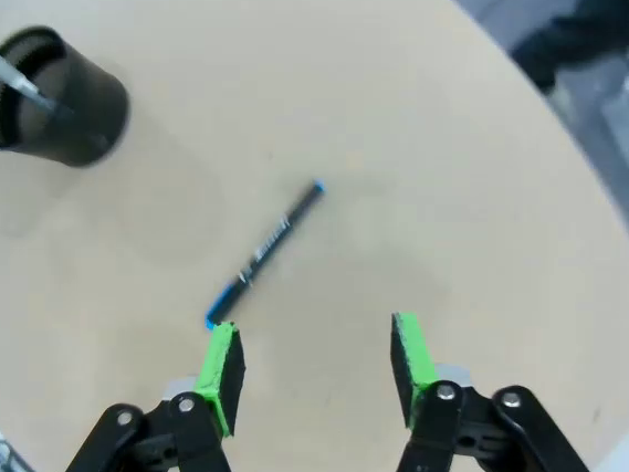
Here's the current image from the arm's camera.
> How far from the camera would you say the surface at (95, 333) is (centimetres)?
28.0
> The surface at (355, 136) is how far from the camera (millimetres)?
285
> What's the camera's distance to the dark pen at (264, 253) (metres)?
0.278
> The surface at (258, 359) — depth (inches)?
11.3
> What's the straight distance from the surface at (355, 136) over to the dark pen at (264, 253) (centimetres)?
10.6
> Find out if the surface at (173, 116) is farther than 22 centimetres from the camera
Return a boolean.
True
